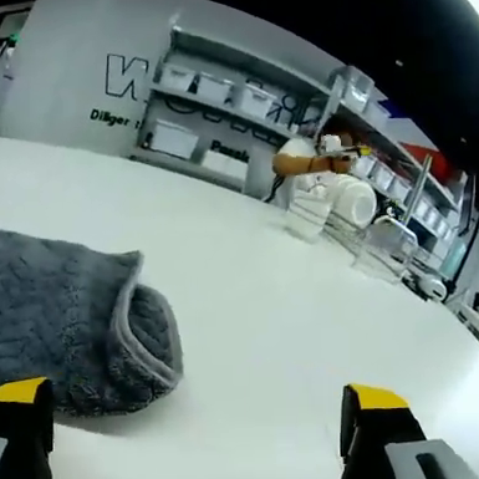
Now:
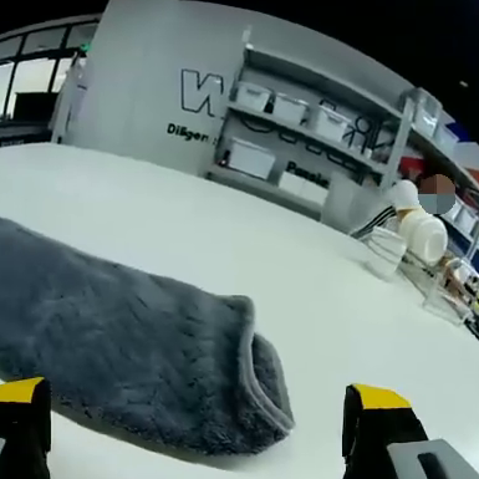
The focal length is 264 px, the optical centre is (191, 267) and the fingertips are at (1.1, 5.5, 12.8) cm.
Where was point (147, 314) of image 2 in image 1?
[27, 272]
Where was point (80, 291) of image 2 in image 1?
out of view
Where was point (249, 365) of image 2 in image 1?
[123, 311]
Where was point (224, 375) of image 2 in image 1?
[99, 325]
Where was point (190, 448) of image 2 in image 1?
[59, 407]
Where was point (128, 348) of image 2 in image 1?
[4, 306]
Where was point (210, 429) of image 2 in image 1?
[75, 383]
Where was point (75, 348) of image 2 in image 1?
out of view
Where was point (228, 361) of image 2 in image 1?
[108, 312]
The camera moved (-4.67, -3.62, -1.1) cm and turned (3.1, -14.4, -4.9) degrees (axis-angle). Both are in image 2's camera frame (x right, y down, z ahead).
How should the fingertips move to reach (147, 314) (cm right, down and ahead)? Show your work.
Same point in image 1: (27, 272)
Lens distortion: too large to triangulate
Estimated depth: about 23.4 cm
Right of the camera: about -4.0 cm
Down from the camera: about 4.3 cm
From the fingertips = (right, down, depth) - fingertips = (-4.0, 4.3, 23.4) - (1.1, 5.5, 12.8) = (-5.1, -1.2, 10.6) cm
Between the fingers? no
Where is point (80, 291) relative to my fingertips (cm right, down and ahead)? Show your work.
Same point in image 1: out of view, so can't triangulate
Estimated depth: about 23.3 cm
Right of the camera: about -10.5 cm
Down from the camera: about 2.3 cm
From the fingertips = (right, down, depth) - fingertips = (-10.5, 2.3, 23.3) - (1.1, 5.5, 12.8) = (-11.6, -3.2, 10.5) cm
Between the fingers? no
